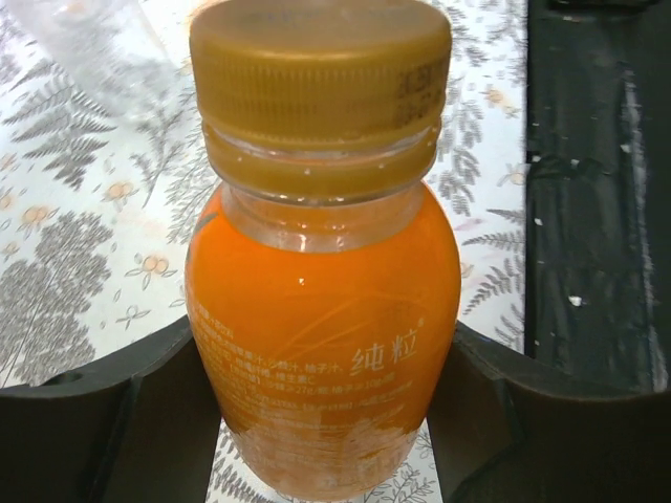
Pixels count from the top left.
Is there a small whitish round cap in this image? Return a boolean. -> false
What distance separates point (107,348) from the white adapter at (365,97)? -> I don't see a white adapter.
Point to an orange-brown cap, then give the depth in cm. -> (320,73), 5.0 centimetres
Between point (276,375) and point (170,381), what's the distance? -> around 2.9 centimetres
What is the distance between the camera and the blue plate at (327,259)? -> There isn't a blue plate in this view.
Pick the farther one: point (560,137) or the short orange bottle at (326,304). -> point (560,137)
